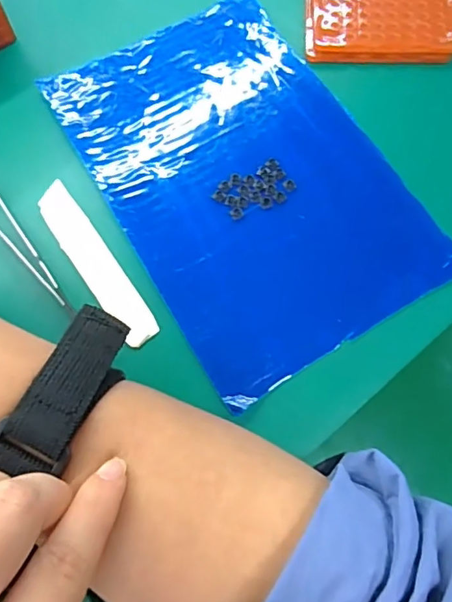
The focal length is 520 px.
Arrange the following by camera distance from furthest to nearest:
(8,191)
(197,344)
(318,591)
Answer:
(8,191), (197,344), (318,591)

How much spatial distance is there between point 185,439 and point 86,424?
37 mm

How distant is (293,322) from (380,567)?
12.0 cm

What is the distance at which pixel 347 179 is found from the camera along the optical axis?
0.286 meters

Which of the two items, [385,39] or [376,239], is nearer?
[376,239]

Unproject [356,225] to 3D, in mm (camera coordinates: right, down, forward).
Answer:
(71, -41, 279)

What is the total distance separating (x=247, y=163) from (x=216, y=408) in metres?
0.137

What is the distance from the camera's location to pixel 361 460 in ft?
0.752

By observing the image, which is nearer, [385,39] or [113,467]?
[113,467]

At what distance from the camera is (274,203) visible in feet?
0.934

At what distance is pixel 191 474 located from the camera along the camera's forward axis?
0.189 metres

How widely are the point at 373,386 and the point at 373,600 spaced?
104 millimetres

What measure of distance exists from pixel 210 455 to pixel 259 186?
0.506ft

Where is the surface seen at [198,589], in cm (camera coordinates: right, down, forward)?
(-0.9, 9.7, 17.8)

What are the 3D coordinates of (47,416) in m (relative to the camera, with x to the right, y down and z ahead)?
(-0.062, 0.040, 0.181)

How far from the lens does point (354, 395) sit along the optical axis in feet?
0.829

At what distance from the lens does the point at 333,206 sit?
28.3cm

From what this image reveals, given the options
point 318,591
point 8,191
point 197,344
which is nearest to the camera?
point 318,591

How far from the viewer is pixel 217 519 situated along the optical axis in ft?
0.602

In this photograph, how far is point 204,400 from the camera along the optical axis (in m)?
0.250

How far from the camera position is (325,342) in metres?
0.259

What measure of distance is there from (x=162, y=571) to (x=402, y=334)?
0.512 feet
